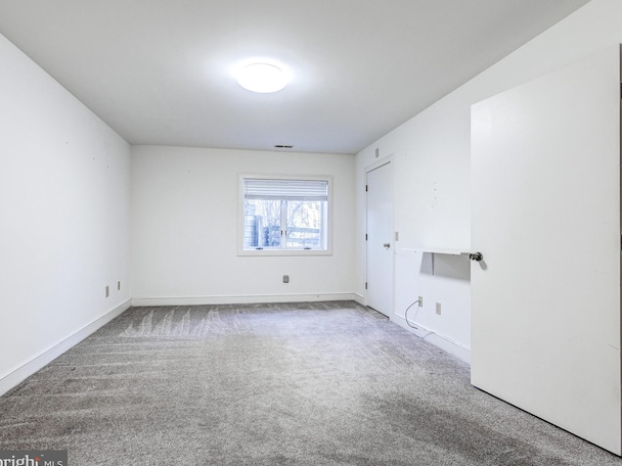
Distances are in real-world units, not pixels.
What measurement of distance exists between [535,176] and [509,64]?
1.04 meters

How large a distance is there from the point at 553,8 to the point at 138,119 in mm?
3996

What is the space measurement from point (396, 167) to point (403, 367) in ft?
8.10

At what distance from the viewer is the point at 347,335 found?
12.8 feet

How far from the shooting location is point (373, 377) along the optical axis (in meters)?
2.74

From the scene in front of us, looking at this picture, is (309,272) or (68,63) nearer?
(68,63)

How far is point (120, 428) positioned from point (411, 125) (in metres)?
3.79

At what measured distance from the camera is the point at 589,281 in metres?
1.87

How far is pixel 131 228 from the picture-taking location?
5507mm

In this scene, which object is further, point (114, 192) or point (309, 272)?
point (309, 272)

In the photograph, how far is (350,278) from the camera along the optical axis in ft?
20.1

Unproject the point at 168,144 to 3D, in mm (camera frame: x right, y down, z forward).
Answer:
(-2104, -1306, 5501)

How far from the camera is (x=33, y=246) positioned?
283cm

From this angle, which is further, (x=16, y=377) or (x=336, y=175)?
(x=336, y=175)

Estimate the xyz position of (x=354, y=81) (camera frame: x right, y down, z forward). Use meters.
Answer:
(0.37, -1.30, 3.17)

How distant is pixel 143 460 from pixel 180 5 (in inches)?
93.3

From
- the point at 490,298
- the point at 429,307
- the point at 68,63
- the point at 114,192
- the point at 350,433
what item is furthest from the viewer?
the point at 114,192

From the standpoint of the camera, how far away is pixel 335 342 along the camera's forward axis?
365 cm

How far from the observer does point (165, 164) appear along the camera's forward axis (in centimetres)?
560

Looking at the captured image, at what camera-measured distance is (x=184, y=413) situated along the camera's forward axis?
7.15 feet

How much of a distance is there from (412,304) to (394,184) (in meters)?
1.48

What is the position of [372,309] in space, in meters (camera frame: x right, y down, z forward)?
(0.89, 1.09, 5.31)

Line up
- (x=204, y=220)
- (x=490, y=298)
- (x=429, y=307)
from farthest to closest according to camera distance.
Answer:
(x=204, y=220) → (x=429, y=307) → (x=490, y=298)
